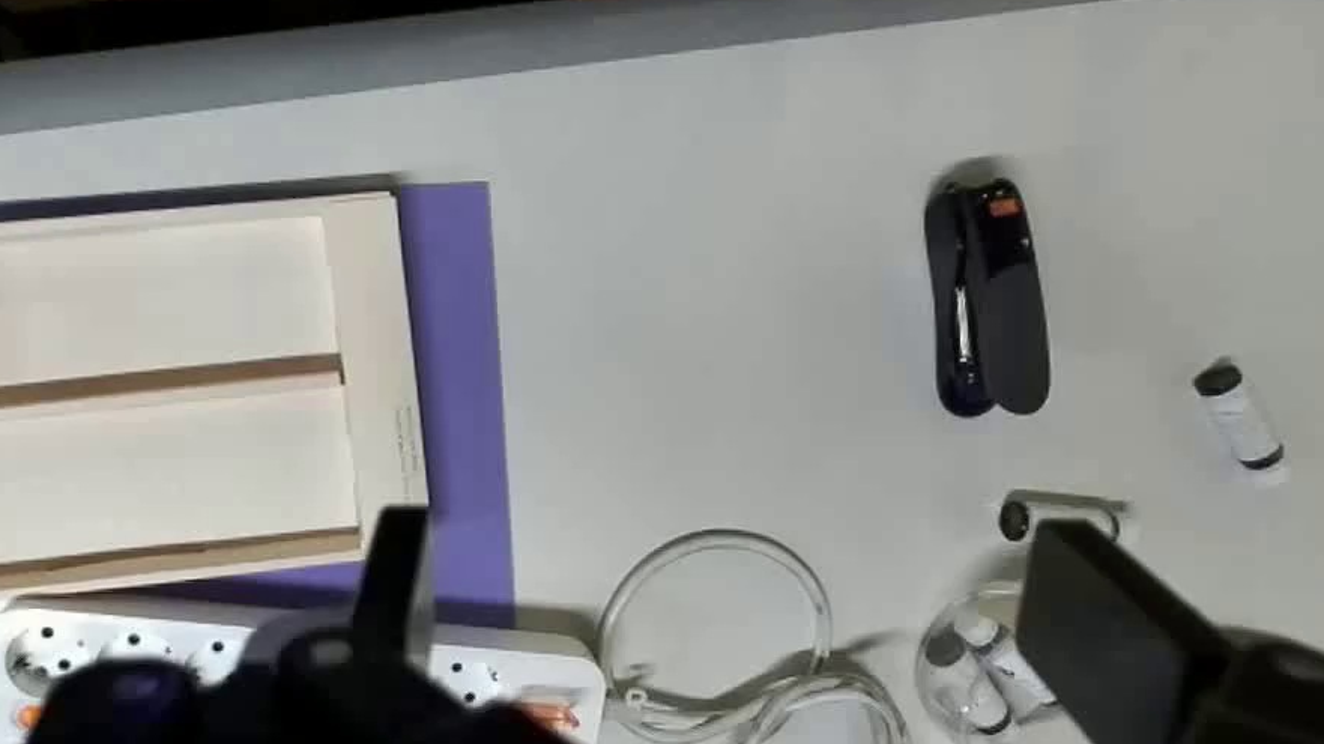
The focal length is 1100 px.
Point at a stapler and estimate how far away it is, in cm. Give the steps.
Position in the image: (985, 284)
Opposite edges: (978, 186), (996, 405)
Span in the image = √((996 - 978)² + (405 - 186)²) = 220 px
Physical span ≈ 11.6 cm
Distance from the camera = focal length × physical span / span in the image = 1100 × 11.6 / 220 = 58.0 cm
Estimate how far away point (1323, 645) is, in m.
0.724
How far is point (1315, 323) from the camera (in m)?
0.680
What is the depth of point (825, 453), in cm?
63.7
